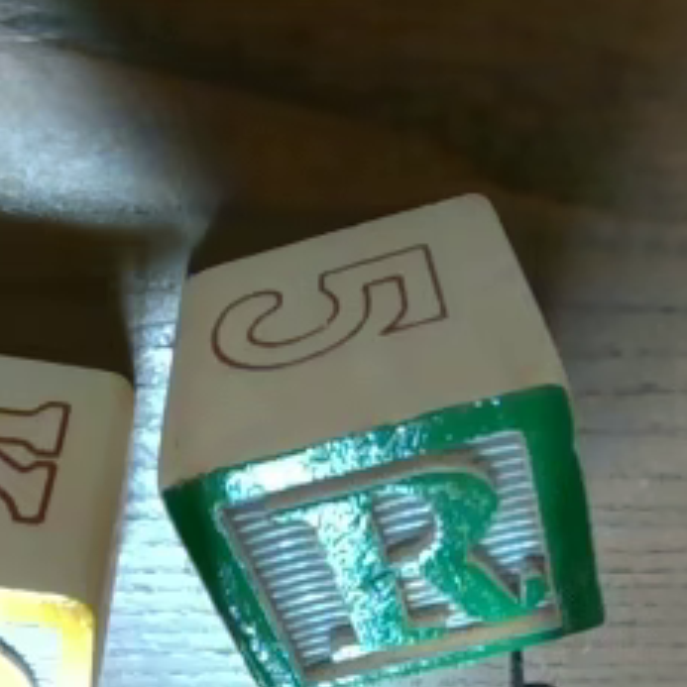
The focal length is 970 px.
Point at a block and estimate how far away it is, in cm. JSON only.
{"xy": [367, 444], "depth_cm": 6.9}
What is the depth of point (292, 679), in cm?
8.2
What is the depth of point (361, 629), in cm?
7.9
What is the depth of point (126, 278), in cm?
9.2
